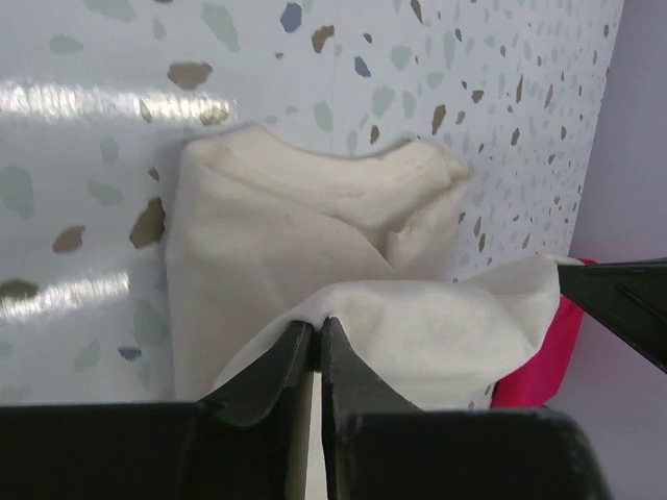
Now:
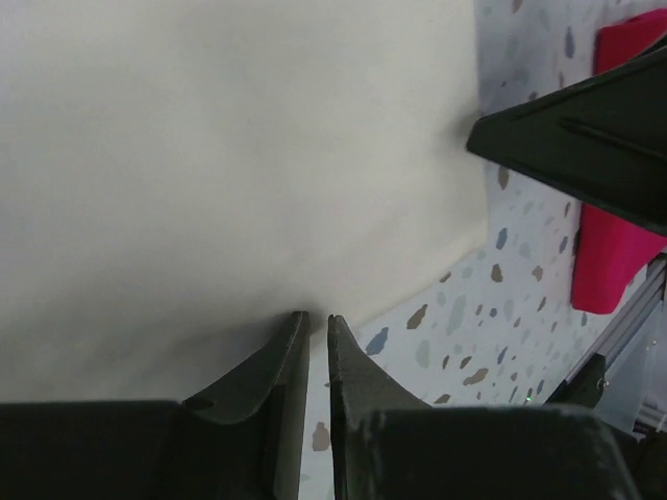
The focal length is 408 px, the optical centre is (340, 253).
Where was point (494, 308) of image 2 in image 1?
hidden
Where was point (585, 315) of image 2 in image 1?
hidden
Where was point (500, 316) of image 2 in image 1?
hidden
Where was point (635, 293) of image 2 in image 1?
hidden
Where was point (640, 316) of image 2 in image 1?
hidden
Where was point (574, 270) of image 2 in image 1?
[490, 407]
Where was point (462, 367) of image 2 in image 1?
hidden
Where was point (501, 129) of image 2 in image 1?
moved
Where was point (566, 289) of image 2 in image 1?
hidden
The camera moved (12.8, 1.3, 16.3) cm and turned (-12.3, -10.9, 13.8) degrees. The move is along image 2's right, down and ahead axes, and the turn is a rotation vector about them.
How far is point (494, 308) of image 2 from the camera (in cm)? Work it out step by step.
Match in image 1: hidden, so can't triangulate
Depth by eye ~ 29.9 cm
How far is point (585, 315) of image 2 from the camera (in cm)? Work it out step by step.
Match in image 1: hidden, so can't triangulate
Depth by eye ~ 41.9 cm
